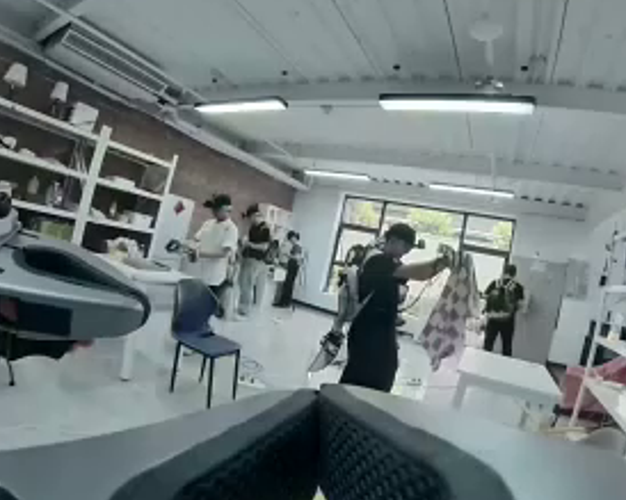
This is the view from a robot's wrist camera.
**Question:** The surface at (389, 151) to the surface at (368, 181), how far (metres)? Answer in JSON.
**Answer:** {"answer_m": 0.649}

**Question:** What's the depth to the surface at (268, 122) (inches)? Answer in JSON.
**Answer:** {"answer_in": 186.8}

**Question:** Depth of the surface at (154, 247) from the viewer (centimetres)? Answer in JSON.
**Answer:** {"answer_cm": 417.0}

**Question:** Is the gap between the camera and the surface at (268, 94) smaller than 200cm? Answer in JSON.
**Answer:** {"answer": false}

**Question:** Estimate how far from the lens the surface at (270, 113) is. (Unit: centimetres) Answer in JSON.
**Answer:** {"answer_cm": 441.6}

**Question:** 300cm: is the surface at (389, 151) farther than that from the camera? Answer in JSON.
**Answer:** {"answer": true}

